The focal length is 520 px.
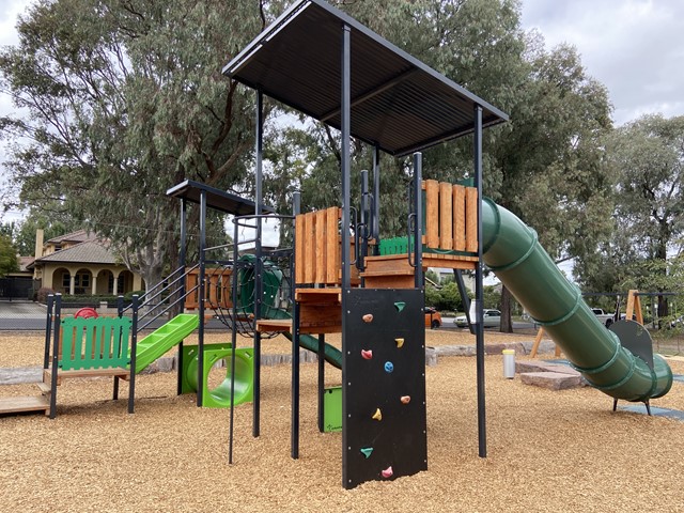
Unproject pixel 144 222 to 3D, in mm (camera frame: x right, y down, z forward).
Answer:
(-6629, -1132, 17391)

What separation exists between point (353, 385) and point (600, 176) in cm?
1933

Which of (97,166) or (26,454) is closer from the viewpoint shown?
(26,454)

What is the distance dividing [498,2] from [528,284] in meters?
14.5

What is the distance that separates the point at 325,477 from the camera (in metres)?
4.40

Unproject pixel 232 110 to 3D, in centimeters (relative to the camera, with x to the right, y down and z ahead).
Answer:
(-334, -445, 1577)

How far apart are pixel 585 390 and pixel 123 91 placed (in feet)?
48.7

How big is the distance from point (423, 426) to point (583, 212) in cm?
1653

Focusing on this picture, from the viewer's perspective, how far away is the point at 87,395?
7965 mm

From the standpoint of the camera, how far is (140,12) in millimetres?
16297

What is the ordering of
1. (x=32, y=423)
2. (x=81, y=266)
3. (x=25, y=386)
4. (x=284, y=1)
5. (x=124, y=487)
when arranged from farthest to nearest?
(x=81, y=266) → (x=284, y=1) → (x=25, y=386) → (x=32, y=423) → (x=124, y=487)

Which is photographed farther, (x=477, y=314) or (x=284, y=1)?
(x=284, y=1)

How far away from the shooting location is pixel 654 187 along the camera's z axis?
27547 millimetres

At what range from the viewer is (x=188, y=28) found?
14.1 m

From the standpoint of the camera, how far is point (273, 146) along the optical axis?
19.4 meters

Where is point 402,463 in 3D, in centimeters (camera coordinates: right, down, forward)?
(52, 178, 446)

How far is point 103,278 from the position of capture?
44.4 m

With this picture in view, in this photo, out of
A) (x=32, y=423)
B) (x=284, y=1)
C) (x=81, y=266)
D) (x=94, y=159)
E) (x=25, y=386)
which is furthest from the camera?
(x=81, y=266)

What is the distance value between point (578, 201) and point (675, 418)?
14.3 m

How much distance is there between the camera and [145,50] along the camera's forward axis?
15.1 meters

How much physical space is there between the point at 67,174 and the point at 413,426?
56.6ft

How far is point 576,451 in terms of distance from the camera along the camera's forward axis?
5.38 meters

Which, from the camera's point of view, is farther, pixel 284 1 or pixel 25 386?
pixel 284 1
